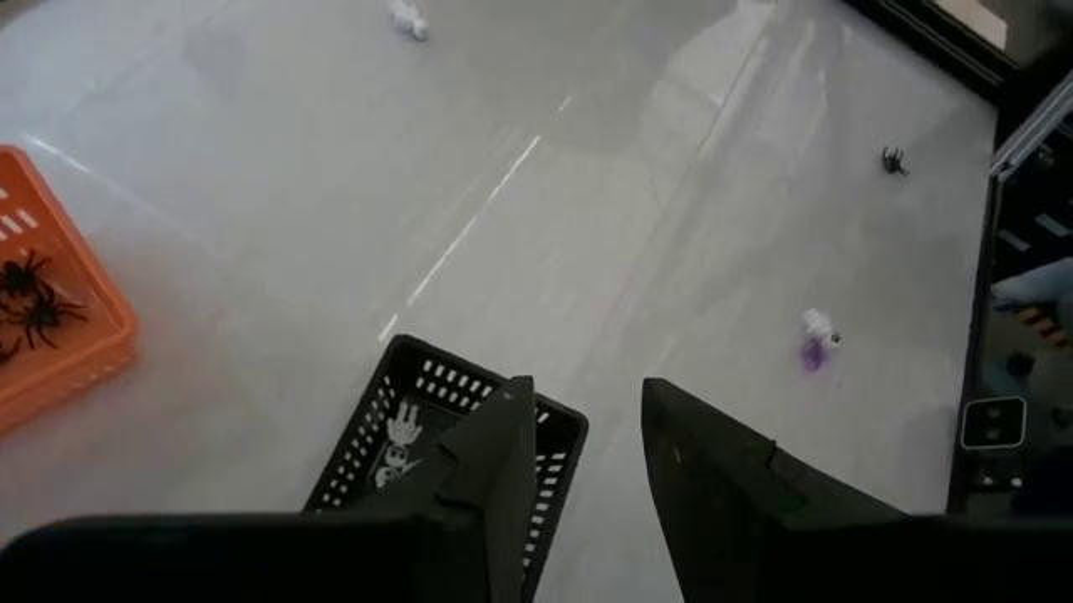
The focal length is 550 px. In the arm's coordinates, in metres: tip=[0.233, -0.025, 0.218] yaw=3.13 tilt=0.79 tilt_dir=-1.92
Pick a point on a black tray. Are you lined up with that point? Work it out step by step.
Black tray: pixel (419, 426)
Going straight down, the gripper lands at: (434, 484)
Offset right in the image ~ -0.012 m
Offset up in the image ~ 0.030 m
Image right, in the arm's axes = (cos(yaw), sin(yaw)) = (cos(3.13), sin(3.13)) = (-1.000, 0.012)
Image up, in the arm's axes = (-sin(yaw), cos(yaw)) = (-0.012, -1.000)
Move = offset right * image right + offset up * image up = -0.012 * (-1.000, 0.012) + 0.030 * (-0.012, -1.000) = (0.012, -0.030) m
New position = tip + move = (0.233, -0.025) + (0.012, -0.030) = (0.245, -0.055) m
Length of the move = sqrt(0.012**2 + (-0.030)**2) = 0.032 m
Lined up (within 0.02 m)? 0.032 >= 0.02, so no
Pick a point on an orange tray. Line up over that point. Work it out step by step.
Orange tray: pixel (69, 335)
Going straight down, the gripper lands at: (434, 484)
Offset right in the image ~ -0.192 m
Offset up in the image ~ 0.067 m
Image right, in the arm's axes = (cos(yaw), sin(yaw)) = (cos(3.13), sin(3.13)) = (-1.000, 0.012)
Image up, in the arm's axes = (-sin(yaw), cos(yaw)) = (-0.012, -1.000)
Move = offset right * image right + offset up * image up = -0.192 * (-1.000, 0.012) + 0.067 * (-0.012, -1.000) = (0.191, -0.069) m
New position = tip + move = (0.233, -0.025) + (0.191, -0.069) = (0.424, -0.094) m
Length of the move = sqrt(0.191**2 + (-0.069)**2) = 0.203 m
Lined up before moving (within 0.02 m)? 0.203 >= 0.02, so no
